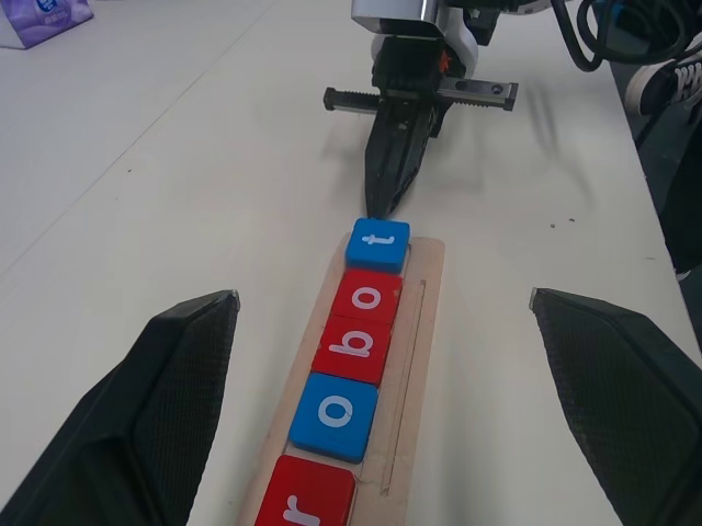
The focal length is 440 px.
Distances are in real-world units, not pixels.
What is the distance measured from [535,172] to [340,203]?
0.13 meters

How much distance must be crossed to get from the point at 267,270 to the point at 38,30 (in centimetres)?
57.3

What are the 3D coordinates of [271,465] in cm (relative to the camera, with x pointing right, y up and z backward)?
(-3.1, -7.9, -16.9)

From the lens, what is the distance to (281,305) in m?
0.23

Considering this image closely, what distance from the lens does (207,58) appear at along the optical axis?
470 millimetres

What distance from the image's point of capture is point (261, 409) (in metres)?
0.19

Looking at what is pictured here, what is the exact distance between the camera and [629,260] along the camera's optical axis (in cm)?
22.7

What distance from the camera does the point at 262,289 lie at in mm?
238

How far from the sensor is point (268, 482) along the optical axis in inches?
6.49

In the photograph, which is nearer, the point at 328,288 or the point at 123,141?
the point at 328,288

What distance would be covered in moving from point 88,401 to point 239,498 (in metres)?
0.13

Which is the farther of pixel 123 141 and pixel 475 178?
pixel 123 141

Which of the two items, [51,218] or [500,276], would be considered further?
[51,218]

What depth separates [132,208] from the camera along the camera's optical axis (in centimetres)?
30.0

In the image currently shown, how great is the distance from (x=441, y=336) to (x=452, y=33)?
15.9 centimetres

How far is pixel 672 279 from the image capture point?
0.22 m

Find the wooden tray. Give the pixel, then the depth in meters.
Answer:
[422, 319], 0.210 meters

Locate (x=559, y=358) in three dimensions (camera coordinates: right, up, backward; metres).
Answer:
(0.045, -0.020, -0.092)
